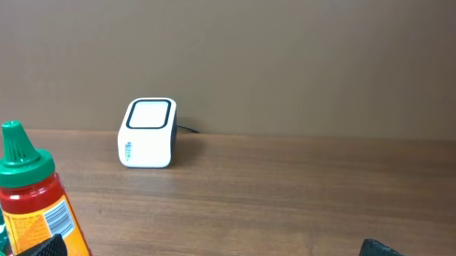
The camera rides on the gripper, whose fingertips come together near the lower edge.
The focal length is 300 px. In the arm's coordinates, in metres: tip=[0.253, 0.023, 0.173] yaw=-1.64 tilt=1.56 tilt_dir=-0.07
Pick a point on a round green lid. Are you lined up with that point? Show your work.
Round green lid: at (24, 166)
Spot straight below the gripper: below the picture
Gap right in the picture ≈ -0.138 m
Gap up in the picture ≈ 0.119 m
Picture right, in the arm's axes = (cos(yaw), sin(yaw)) = (cos(-1.64), sin(-1.64)) = (-0.069, -0.998)
Picture up, in the arm's axes = (-sin(yaw), cos(yaw)) = (0.998, -0.069)
Move = gap right × picture right + gap up × picture up = -0.138 × (-0.069, -0.998) + 0.119 × (0.998, -0.069) = (0.128, 0.130) m
New position = tip + move = (0.253, 0.023) + (0.128, 0.130) = (0.381, 0.153) m
Distance to move = √(0.128² + 0.130²) = 0.182 m
Lined up (within 0.02 m)? 0.182 ≥ 0.02, so no
